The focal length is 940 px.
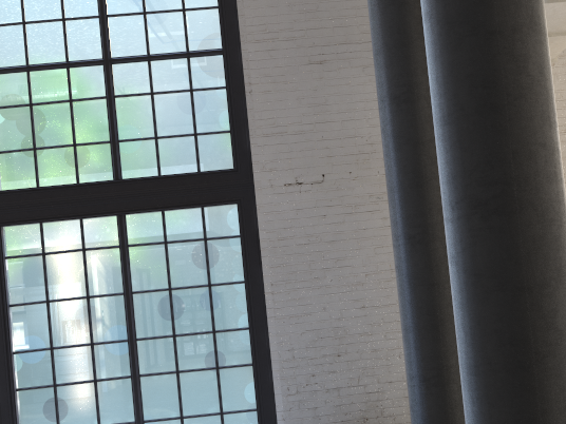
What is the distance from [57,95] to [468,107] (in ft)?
18.8

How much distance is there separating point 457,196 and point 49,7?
19.8 ft

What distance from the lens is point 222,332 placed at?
28.0 ft

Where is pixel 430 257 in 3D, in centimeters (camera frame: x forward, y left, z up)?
(677, -108, -34)

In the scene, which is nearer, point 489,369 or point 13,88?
point 489,369

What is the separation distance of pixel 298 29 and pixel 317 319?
8.46 feet

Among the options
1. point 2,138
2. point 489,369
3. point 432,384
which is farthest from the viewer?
point 2,138

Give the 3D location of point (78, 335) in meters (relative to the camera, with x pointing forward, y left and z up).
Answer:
(8.60, 1.82, -1.11)

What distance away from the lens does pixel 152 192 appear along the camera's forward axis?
860cm

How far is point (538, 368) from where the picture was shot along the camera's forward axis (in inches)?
144

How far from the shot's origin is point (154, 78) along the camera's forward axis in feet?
28.7

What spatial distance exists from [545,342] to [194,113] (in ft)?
18.2

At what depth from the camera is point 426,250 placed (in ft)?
22.2

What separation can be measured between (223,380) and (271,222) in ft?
4.97

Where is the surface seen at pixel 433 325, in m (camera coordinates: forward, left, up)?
(6.74, -1.09, -0.83)

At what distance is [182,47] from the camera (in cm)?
875

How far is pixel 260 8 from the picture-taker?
27.6 feet

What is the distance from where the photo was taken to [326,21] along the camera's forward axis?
8376 millimetres

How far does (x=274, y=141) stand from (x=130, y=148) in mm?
1355

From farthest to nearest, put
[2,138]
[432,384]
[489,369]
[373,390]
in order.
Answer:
1. [2,138]
2. [373,390]
3. [432,384]
4. [489,369]

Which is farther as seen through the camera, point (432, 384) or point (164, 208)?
point (164, 208)

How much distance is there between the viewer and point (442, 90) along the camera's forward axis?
12.7ft
